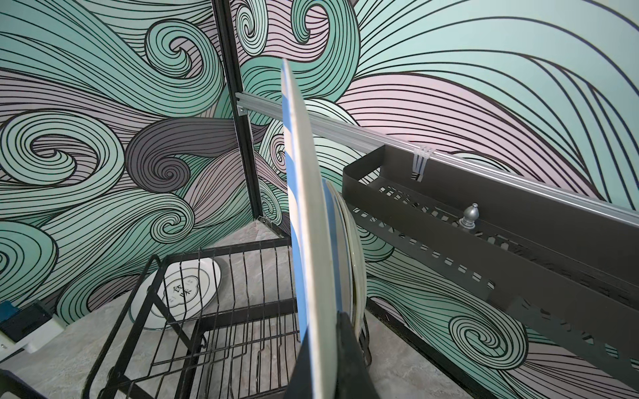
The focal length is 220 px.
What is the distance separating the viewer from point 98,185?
501 mm

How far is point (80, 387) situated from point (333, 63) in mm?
731

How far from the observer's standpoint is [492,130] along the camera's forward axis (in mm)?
290

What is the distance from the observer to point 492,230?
0.952 ft

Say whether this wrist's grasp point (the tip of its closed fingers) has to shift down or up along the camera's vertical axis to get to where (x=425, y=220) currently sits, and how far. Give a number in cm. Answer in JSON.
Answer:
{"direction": "up", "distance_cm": 2.8}

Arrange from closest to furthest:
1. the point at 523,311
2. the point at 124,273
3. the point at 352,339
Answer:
the point at 352,339
the point at 523,311
the point at 124,273

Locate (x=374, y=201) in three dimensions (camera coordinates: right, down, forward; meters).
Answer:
(0.054, 0.006, 0.260)

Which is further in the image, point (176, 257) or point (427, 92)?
point (176, 257)

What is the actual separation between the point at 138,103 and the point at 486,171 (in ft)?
2.23

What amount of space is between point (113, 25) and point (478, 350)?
92.0 cm

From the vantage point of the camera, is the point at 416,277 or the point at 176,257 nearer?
the point at 176,257

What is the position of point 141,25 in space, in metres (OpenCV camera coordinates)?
(-0.383, -0.328, 0.459)

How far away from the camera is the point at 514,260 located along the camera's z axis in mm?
182

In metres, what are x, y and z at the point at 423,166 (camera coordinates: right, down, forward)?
(0.139, -0.041, 0.329)

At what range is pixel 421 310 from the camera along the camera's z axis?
0.50 m

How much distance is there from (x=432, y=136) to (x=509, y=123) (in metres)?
0.09

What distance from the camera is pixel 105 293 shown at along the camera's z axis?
0.58 meters

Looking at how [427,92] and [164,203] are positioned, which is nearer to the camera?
[427,92]

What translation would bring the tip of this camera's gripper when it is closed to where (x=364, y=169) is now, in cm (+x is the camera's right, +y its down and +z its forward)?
(5.6, -8.9, 24.1)

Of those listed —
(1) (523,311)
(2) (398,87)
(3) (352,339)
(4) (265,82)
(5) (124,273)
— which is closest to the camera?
(3) (352,339)

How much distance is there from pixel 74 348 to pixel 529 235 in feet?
2.75

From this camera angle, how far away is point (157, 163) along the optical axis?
0.57 meters

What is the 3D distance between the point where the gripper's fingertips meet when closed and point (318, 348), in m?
0.03

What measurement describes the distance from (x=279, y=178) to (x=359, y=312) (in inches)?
23.50

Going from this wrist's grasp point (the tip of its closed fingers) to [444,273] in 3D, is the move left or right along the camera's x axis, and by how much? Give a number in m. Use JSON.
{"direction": "right", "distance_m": 0.127}

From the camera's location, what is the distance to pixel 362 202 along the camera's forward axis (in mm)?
273

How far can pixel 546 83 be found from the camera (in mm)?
242
